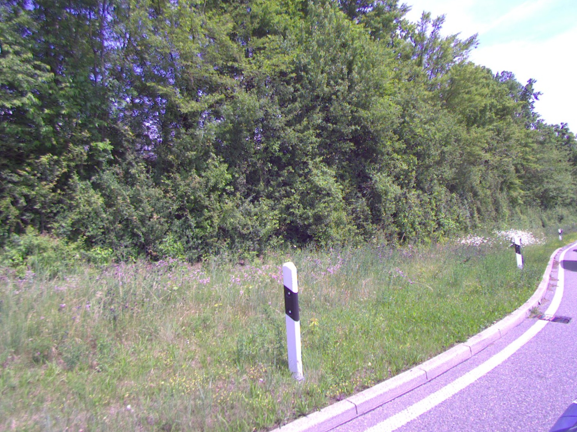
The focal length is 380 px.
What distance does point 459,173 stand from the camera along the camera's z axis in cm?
2382

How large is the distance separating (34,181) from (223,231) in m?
5.23

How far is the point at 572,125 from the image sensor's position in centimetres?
5914

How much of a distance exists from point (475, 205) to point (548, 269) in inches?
582

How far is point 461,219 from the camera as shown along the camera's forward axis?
22.6 metres

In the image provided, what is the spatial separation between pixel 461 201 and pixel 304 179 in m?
14.3

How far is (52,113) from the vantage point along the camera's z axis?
951 centimetres

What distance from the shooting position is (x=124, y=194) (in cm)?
1036

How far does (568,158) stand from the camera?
60021 millimetres

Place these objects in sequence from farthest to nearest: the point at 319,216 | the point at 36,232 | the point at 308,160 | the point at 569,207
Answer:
the point at 569,207, the point at 319,216, the point at 308,160, the point at 36,232

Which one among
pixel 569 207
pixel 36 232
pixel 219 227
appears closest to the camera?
pixel 36 232

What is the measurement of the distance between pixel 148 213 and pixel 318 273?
17.5ft

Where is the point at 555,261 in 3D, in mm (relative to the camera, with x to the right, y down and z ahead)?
(9349, 1534, 13727)

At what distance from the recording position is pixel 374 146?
54.0 ft

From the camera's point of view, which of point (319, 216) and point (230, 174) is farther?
point (319, 216)

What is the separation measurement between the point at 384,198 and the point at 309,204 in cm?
361

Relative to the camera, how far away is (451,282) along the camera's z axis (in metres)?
8.59

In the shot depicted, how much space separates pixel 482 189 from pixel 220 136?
68.9 ft

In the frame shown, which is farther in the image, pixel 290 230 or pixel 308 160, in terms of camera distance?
pixel 290 230

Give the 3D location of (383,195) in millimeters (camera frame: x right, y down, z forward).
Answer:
(3883, -819, 15776)

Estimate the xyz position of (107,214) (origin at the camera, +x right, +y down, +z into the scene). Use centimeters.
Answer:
(-486, -4, 1016)

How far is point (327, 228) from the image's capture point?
14137 millimetres

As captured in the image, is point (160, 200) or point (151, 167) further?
point (151, 167)
